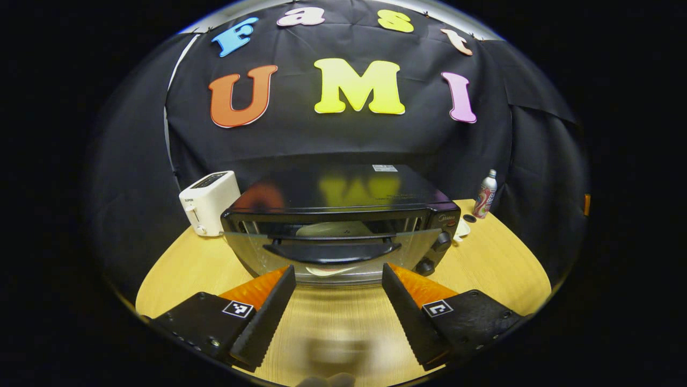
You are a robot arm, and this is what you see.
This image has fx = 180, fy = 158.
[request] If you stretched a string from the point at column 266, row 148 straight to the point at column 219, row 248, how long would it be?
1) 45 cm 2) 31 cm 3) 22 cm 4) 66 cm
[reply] 1
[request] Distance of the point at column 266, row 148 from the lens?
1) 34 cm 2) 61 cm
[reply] 2
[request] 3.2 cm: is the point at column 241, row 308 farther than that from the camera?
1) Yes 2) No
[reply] 1
